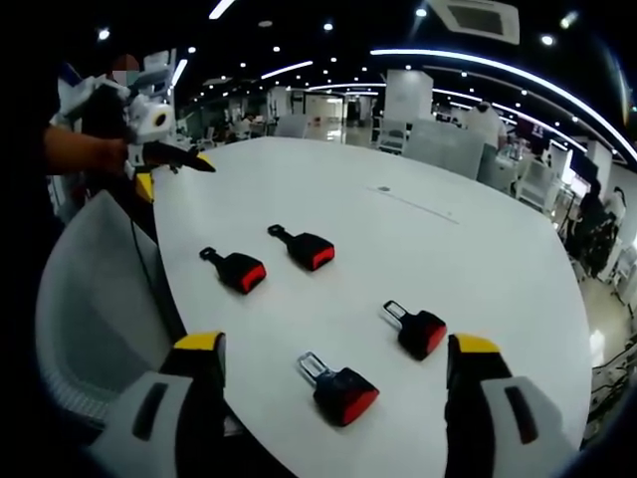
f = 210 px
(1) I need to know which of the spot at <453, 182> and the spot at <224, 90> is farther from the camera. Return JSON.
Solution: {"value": "spot at <224, 90>"}
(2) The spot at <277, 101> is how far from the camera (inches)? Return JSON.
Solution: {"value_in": 213.5}
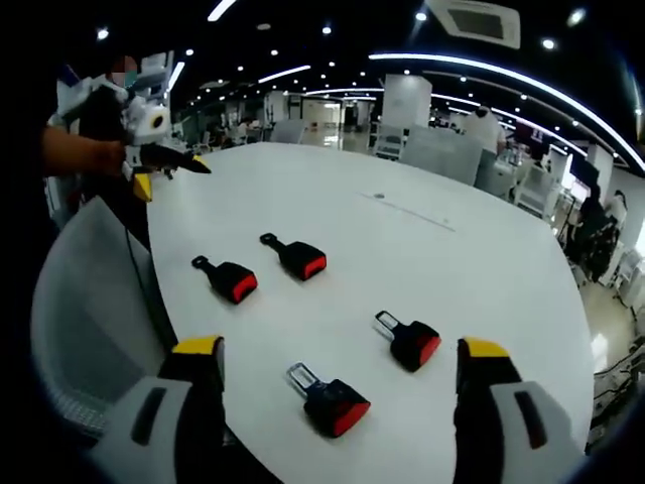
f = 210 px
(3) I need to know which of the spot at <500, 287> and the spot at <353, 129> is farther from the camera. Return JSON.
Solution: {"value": "spot at <353, 129>"}
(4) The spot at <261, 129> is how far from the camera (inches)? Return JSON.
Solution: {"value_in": 189.5}
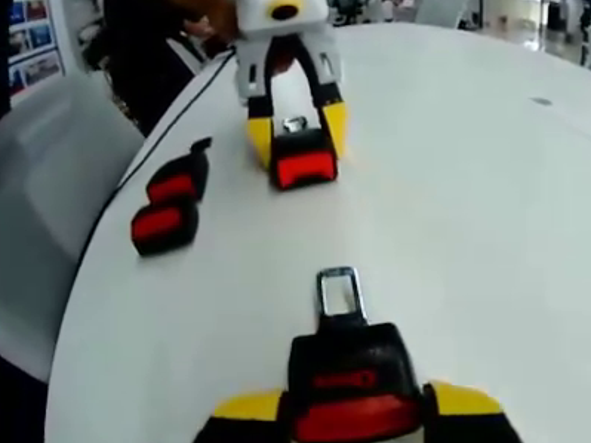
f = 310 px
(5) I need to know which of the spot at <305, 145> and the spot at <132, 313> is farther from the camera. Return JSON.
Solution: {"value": "spot at <305, 145>"}
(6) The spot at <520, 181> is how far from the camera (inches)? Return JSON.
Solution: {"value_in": 7.9}
